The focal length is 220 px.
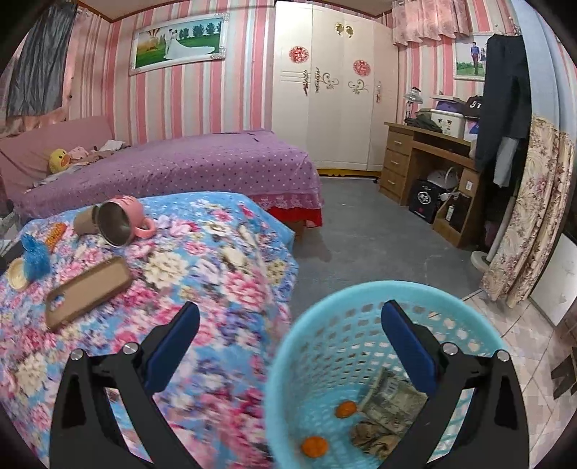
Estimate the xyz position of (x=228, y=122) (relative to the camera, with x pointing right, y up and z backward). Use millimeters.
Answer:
(-779, 1463, -2512)

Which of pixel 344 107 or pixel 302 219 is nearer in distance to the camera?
pixel 302 219

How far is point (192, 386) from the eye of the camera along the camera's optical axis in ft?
0.417

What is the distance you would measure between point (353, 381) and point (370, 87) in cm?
279.3

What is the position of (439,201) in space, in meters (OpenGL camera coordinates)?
(1.205, 0.286, -1.479)

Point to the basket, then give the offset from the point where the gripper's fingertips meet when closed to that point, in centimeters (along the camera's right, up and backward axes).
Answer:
(379, 360), offset (13.2, -14.7, -14.5)

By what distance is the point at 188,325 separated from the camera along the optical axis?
9.3 cm

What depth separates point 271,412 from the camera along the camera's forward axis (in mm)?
112

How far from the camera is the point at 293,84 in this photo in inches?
75.56

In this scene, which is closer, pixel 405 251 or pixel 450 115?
pixel 405 251

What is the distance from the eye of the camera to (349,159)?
247.9 cm

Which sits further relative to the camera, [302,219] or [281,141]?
[281,141]

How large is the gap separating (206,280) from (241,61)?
2.989 metres

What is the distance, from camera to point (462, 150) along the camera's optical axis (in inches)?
46.17

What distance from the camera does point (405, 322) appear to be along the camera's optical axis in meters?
0.083

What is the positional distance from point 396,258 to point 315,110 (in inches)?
70.73

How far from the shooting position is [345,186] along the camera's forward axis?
7.325 feet

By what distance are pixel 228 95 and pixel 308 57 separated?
1.118 m
